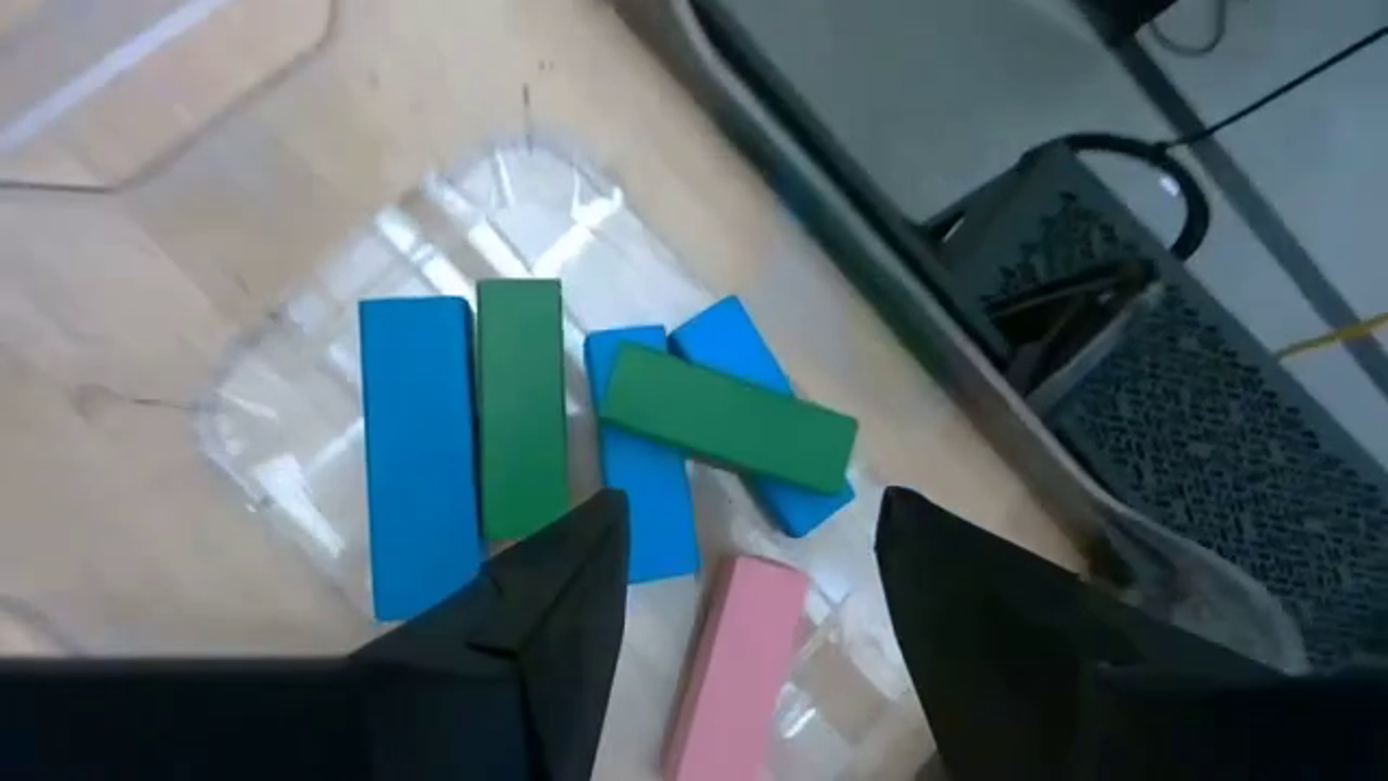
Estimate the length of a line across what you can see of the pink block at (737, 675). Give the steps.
Real span ≈ 2.8 cm
Edges: (691, 663), (781, 687)
Apparent span = √((781 - 691)² + (687 - 663)²) = 93 px
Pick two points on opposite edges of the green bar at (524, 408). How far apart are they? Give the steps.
Real span ≈ 2.4 cm
Edges: (478, 411), (564, 407)
Apparent span = √((564 - 478)² + (411 - 407)²) = 86 px
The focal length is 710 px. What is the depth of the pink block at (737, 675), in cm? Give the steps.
Distance from the camera = focal length × real span / apparent span = 710 × 2.8 / 93 = 21.4 cm
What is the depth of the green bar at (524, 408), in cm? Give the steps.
Distance from the camera = focal length × real span / apparent span = 710 × 2.4 / 86 = 19.8 cm
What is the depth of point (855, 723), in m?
0.23
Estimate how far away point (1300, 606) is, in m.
0.59
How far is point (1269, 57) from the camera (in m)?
1.33
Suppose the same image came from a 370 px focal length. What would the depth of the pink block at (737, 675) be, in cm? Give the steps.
Distance from the camera = focal length × real span / apparent span = 370 × 2.8 / 93 = 11.1 cm
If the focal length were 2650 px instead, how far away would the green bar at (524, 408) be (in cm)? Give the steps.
Distance from the camera = focal length × real span / apparent span = 2650 × 2.4 / 86 = 74.0 cm
